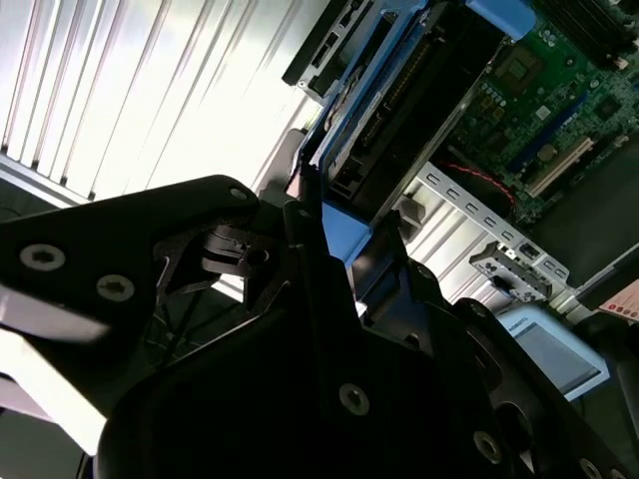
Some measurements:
| further back: the spot at pixel (17,82) or the spot at pixel (351,300) | the spot at pixel (17,82) |
| distance from camera to the spot at pixel (223,87) | 46.4 cm |
| measured depth of the spot at pixel (577,98) | 42.9 cm |
